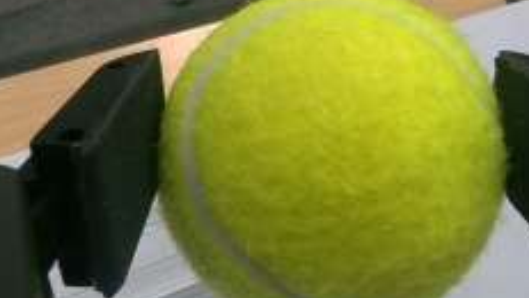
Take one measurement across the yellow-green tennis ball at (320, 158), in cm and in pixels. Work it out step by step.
Physical size ≈ 6.8 cm
Edges: (161, 158), (504, 158)
Size in the image = 504 − 161 = 343 px
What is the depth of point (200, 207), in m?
0.091
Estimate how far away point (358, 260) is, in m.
0.085
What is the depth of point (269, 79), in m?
0.088
